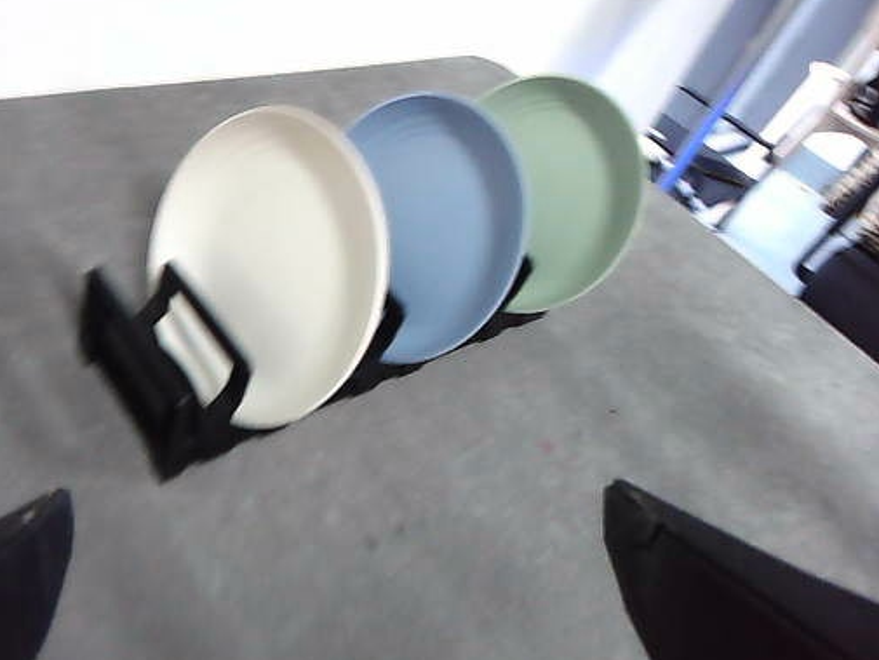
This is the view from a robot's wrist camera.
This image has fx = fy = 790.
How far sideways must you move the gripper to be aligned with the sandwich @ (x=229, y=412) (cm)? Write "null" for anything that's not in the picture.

null

what sideways move puts the gripper in line with the yellow plate @ (x=272, y=265) (cm)? Write "null" for anything that's not in the picture.

4.6 to the left

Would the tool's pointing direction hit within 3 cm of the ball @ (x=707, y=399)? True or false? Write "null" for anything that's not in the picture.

null

